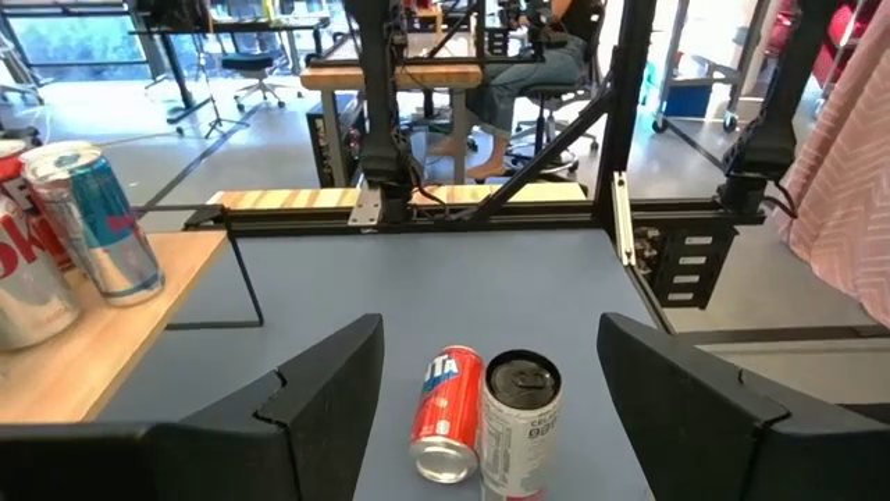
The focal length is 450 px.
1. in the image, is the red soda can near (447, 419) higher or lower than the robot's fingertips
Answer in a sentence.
In the image, the red soda can near (447, 419) appears lower than the robot's fingertips.
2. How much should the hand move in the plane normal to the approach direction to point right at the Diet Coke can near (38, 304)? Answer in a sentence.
The sideways and vertical offset from the gripper's axis to the Diet Coke can near (38, 304) is 33.1 cm left and 10.0 cm down.
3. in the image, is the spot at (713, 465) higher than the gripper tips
No.
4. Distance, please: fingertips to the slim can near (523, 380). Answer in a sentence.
The gap between the jaw tips and the slim can near (523, 380) is about 21.7 cm.
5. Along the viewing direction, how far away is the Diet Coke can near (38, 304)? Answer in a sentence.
From the viewpoint of this photo, the Diet Coke can near (38, 304) is 34.7 cm away.
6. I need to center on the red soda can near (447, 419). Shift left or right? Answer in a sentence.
To reach the red soda can near (447, 419), the hand has to go left.
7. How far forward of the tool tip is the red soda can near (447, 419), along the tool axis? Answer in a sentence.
The red soda can near (447, 419) lies ahead of the gripper tips, along the gripper axis, by 21.7 cm.
